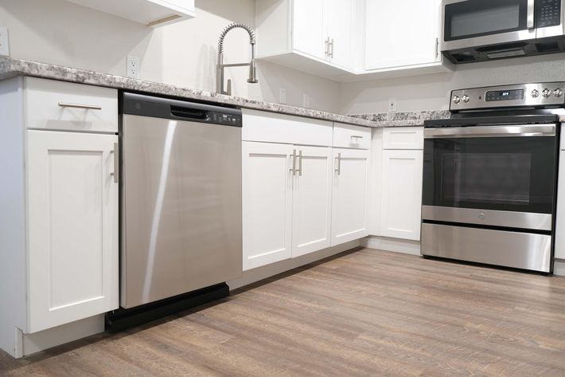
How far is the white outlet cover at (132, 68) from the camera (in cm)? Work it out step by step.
Endpoints: (133, 55), (132, 78)
Actual size: about 11.1 cm
Apparent size = sqrt((133 - 132)^2 + (78 - 55)^2) = 23 px
Focal length: about 450 px
Depth = focal length * actual size / apparent size = 450 * 11.1 / 23 = 217.2 cm
